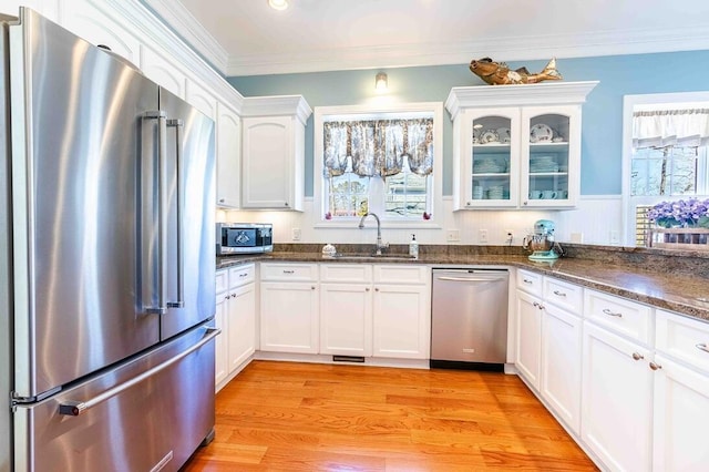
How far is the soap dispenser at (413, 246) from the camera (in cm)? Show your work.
Opposite edges: (413, 233), (413, 259)
True size ≈ 23.1 cm
Size in the image = 259 − 233 = 26 px
Focal length ≈ 330 px
Distance = focal length × true size ÷ size in the image = 330 × 23.1 ÷ 26 = 293.2 cm
